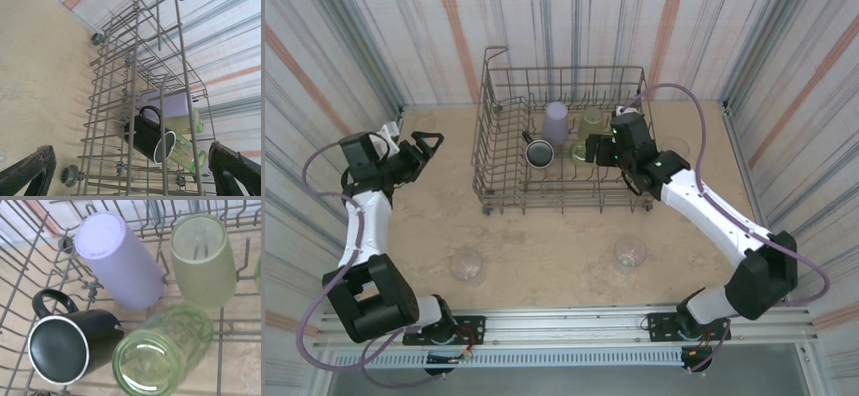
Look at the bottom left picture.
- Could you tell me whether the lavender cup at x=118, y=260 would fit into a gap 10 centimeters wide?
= yes
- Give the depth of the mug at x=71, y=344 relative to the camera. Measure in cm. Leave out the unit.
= 26.9
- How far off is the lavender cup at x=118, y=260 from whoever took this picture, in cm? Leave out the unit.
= 26.3
